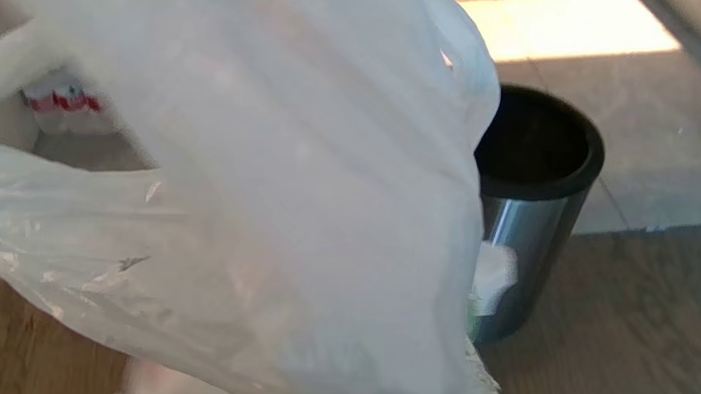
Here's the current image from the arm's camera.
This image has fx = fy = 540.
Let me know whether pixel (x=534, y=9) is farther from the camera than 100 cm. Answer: yep
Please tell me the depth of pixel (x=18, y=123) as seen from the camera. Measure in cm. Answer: 104.4 cm
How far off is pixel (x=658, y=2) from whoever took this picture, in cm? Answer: 158.1 cm
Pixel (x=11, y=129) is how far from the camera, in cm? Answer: 101.0 cm
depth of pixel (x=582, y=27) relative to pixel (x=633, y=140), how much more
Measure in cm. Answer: 31.5 cm
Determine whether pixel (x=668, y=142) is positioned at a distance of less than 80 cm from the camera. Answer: nope
